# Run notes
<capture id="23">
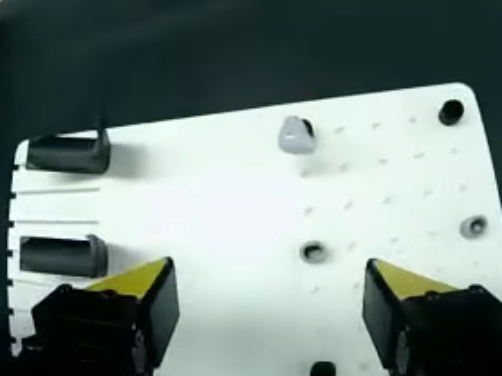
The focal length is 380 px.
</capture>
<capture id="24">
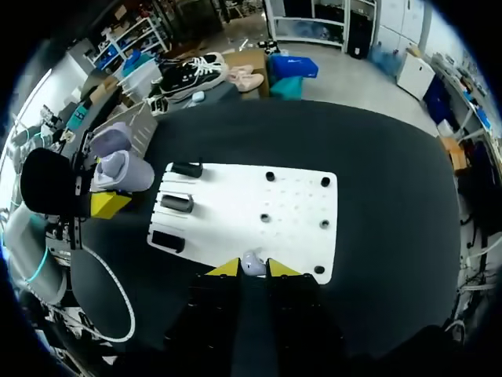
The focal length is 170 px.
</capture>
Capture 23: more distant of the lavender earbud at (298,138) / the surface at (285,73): the surface at (285,73)
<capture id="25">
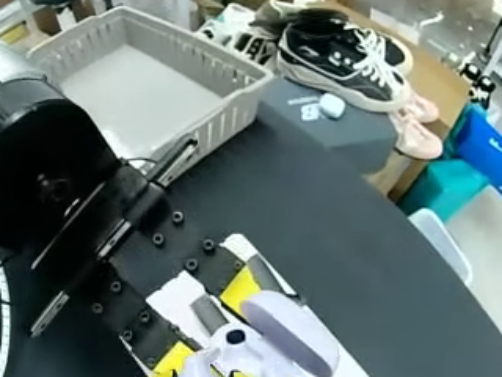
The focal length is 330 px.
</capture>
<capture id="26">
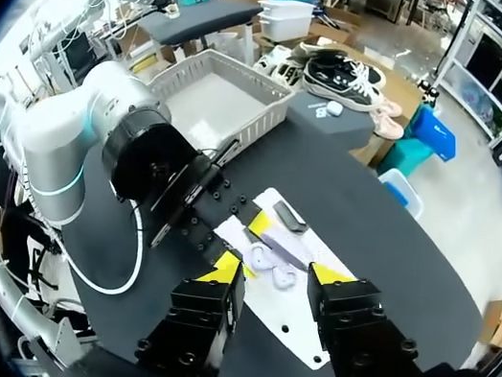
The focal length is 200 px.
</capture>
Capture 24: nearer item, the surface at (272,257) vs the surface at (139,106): the surface at (272,257)
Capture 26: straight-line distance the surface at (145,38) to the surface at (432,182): 392.5 cm
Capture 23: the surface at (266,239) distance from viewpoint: 19.0 cm
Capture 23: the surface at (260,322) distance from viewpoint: 18.2 cm
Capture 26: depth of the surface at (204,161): 17.6 cm
